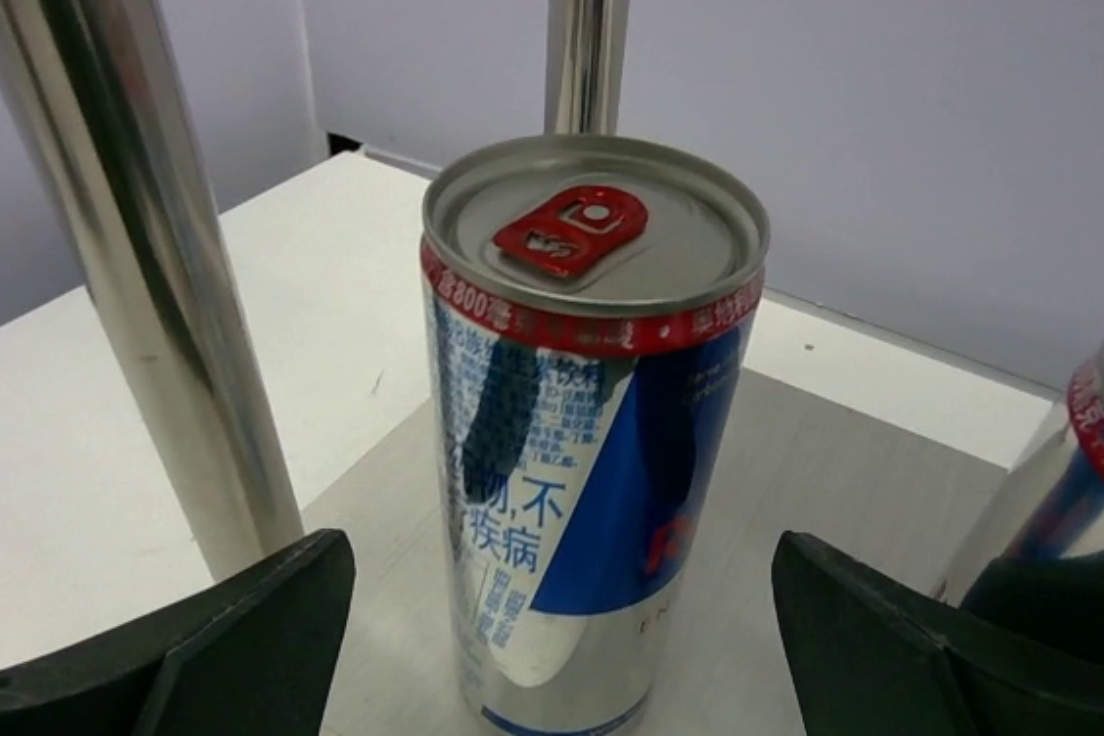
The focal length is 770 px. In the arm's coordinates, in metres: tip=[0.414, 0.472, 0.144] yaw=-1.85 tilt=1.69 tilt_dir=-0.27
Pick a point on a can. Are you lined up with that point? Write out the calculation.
Can: at (594, 261)
Going straight down, the gripper lands at: (558, 547)
Offset right in the image ~ 0.002 m
Offset up in the image ~ -0.007 m, ignoring height (the point only appears above the landing spot because of the viewpoint)
Image right, in the arm's axes = (cos(yaw), sin(yaw)) = (cos(-1.85), sin(-1.85)) = (-0.276, -0.961)
Image up, in the arm's axes = (-sin(yaw), cos(yaw)) = (0.961, -0.276)
Move = offset right * image right + offset up * image up = 0.002 * (-0.276, -0.961) + (-0.007) * (0.961, -0.276) = (-0.007, 0.000) m
Target = tip + move = (0.414, 0.472) + (-0.007, 0.000) = (0.407, 0.472) m
Distance to move = sqrt((-0.007)**2 + 0.000**2) = 0.007 m
Lined up (within 0.02 m)? 0.007 < 0.02, so yes
